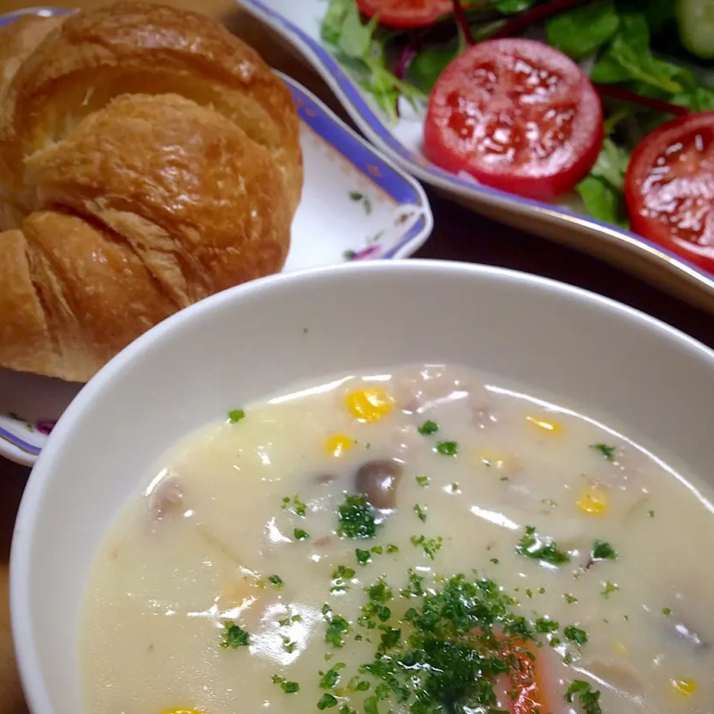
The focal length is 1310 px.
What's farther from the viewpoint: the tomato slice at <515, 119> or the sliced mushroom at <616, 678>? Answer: tomato slice
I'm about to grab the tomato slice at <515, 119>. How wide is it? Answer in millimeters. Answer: 49
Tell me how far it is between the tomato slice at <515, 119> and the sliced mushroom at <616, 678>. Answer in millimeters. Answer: 184
